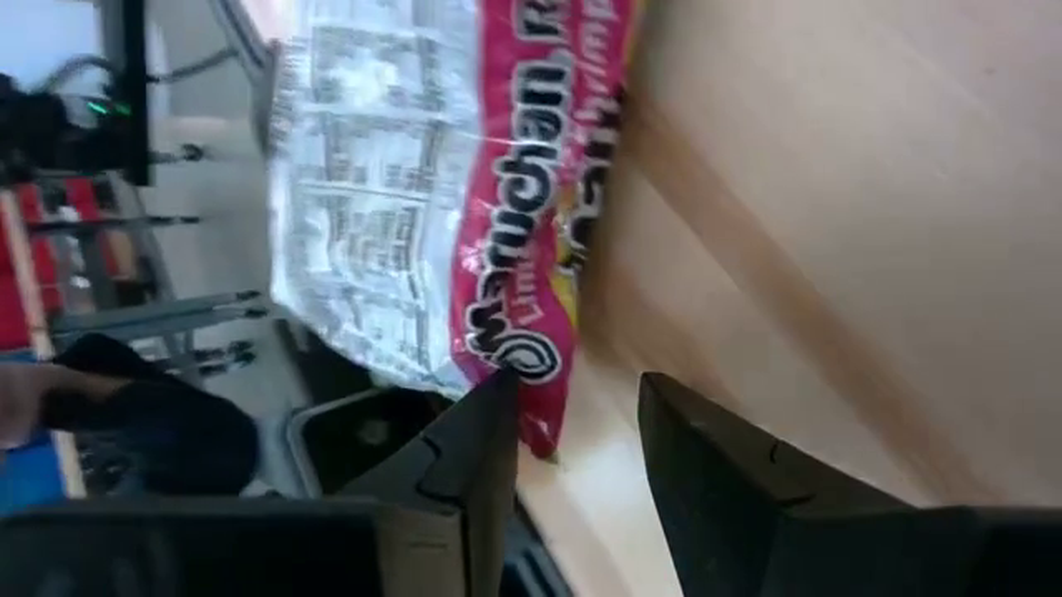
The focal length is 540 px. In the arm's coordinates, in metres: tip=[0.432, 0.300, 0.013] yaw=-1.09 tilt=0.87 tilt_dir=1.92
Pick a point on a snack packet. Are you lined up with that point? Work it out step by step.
Snack packet: pixel (443, 131)
Spot straight below the gripper: (583, 392)
Gap right in the picture: about -0.017 m
Gap up in the picture: about 0.051 m
Picture right, in the arm's axes = (cos(yaw), sin(yaw)) = (cos(-1.09), sin(-1.09)) = (0.462, -0.887)
Picture up, in the arm's axes = (-sin(yaw), cos(yaw)) = (0.887, 0.462)
Move = gap right * picture right + gap up * picture up = -0.017 * (0.462, -0.887) + 0.051 * (0.887, 0.462) = (0.037, 0.039) m
Goal = tip + move = (0.432, 0.300) + (0.037, 0.039) = (0.469, 0.339) m
Distance to move = sqrt(0.037^2 + 0.039^2) = 0.054 m
Lined up (within 0.02 m)? 0.054 >= 0.02, so no
